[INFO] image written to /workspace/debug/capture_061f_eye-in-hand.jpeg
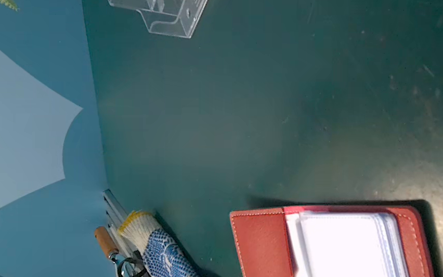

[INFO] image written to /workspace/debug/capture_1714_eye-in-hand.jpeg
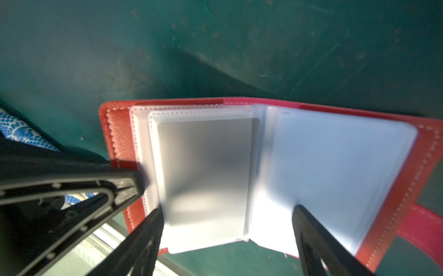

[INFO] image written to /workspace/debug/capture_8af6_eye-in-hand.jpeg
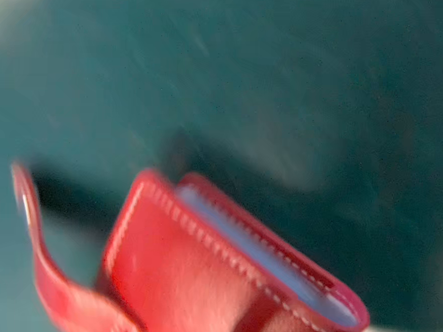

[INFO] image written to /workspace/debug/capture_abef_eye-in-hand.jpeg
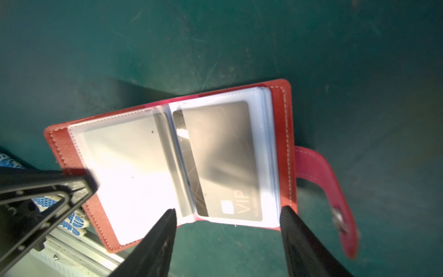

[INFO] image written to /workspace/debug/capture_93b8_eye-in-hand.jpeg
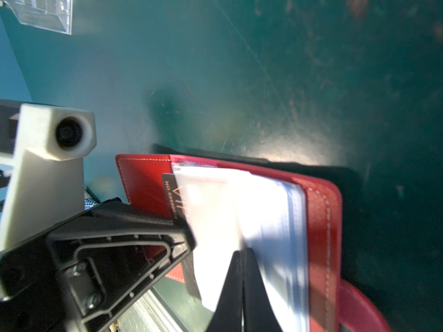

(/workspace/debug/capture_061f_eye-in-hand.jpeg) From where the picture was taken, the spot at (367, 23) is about 14 centimeters away.
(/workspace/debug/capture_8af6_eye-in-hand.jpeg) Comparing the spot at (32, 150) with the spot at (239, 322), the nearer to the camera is the spot at (239, 322).
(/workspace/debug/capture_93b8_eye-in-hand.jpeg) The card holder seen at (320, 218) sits 6 centimeters from the camera.
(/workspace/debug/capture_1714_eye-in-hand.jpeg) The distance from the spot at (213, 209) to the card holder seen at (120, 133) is 7 centimeters.
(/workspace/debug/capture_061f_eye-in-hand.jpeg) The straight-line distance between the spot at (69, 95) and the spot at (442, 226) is 68 centimeters.
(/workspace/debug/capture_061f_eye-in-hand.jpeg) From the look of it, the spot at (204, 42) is 29 centimeters from the camera.
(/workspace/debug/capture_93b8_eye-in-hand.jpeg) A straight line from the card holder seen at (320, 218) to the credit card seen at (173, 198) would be 9 centimeters long.
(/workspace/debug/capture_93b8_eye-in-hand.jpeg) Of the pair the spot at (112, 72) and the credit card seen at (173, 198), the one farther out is the spot at (112, 72).
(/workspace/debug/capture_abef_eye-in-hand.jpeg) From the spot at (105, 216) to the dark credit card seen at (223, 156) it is 10 centimeters.
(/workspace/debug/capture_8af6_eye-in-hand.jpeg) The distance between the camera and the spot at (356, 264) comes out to 10 centimeters.
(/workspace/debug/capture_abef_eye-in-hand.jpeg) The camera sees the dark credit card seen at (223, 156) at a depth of 10 centimeters.
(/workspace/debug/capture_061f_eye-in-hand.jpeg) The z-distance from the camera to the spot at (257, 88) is 23 centimeters.
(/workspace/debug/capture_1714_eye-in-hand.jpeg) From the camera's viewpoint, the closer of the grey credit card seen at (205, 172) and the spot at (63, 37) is the grey credit card seen at (205, 172).
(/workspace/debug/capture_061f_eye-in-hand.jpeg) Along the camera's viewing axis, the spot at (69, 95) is 71 centimeters out.
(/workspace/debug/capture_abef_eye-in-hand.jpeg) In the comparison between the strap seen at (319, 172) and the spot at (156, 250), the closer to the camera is the spot at (156, 250).
